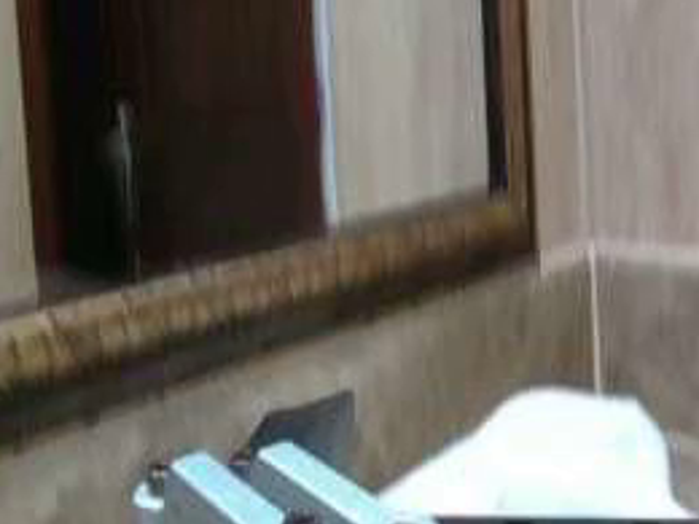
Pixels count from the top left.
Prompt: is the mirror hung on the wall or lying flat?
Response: It's upright against the wall.

Prompt: Estimate the camera's range to the point near <552, 458>. [m] Answer in JSON.
Response: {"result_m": 0.449}

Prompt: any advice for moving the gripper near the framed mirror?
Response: go slow, don't bump the glass

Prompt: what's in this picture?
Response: A blurry close-up of a tiled wall with a framed mirror, a bright white object at the lower right, and gripper parts at the bottom edge.

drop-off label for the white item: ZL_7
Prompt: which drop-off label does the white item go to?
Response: The white item goes to ZL_7.

